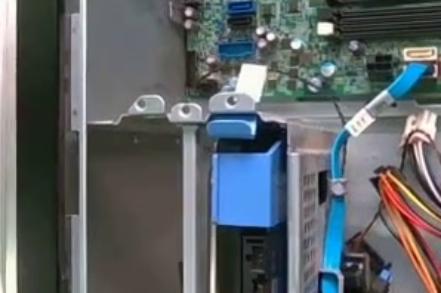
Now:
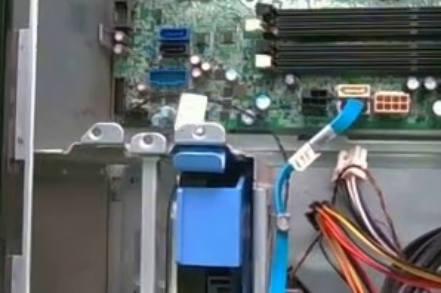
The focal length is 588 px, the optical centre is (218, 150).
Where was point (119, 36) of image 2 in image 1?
[188, 11]
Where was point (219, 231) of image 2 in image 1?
[252, 195]
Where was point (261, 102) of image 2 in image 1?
[326, 70]
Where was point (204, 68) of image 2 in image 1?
[269, 39]
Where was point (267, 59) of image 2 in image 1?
[329, 27]
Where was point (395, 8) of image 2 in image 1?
out of view
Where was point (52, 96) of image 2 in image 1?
[119, 73]
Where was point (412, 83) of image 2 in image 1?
out of view
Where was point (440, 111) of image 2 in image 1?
out of view
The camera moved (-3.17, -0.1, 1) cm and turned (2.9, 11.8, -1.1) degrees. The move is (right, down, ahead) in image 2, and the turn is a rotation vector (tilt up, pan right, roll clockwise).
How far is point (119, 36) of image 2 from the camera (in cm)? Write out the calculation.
Match in image 1: (188, 11)
Lens distortion: small
Without the rotation = (188, 11) rotated by (-2.9, -11.8, 1.1) degrees = (67, 37)
Parallax in x = 67 - 119 = -52 px
Pixels from centre = 67 - 218 = -151 px
Depth = (focal length * move right - pixels from centre * move ahead) / parallax = (588 * (-3.17) - (-151) * 1) / (-52) = (-1863.96 - (-151)) / (-52) = -1712.96 / (-52) = 32.9 cm
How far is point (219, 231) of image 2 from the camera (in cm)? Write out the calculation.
Match in image 1: (252, 195)
Lens distortion: small
Without the rotation = (252, 195) rotated by (-2.9, -11.8, 1.1) degrees = (129, 225)
Parallax in x = 129 - 219 = -90 px
Pixels from centre = 129 - 218 = -89 px
Depth = (focal length * move right - pixels from centre * move ahead) / parallax = (588 * (-3.17) - (-89) * 1) / (-90) = (-1863.96 - (-89)) / (-90) = -1774.96 / (-90) = 19.7 cm
